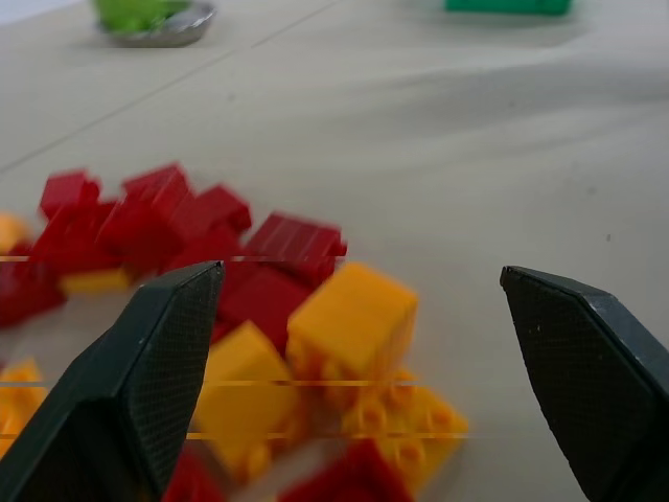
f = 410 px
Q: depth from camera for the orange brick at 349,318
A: 5.6 inches
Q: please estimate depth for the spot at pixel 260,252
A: 7.6 inches
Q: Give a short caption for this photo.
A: Gripper over a pile of toy bricks
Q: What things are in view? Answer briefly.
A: Red and yellow-orange toy bricks, black gripper fingers, metallic dish, green objects, pale tabletop
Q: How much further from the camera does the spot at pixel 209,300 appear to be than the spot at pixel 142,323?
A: 1.0 inches
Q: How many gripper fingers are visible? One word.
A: Two
